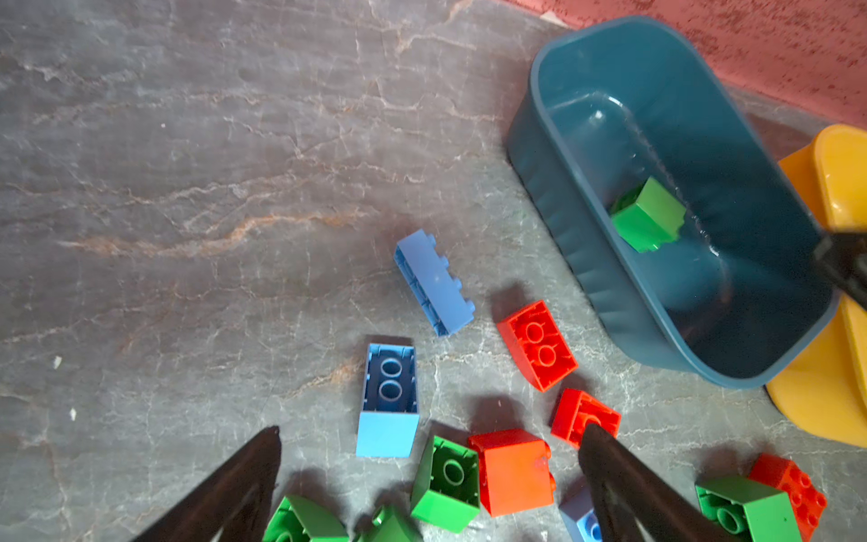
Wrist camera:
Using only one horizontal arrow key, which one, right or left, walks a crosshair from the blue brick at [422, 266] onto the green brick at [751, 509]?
right
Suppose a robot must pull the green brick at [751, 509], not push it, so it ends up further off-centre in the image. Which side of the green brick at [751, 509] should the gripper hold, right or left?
right
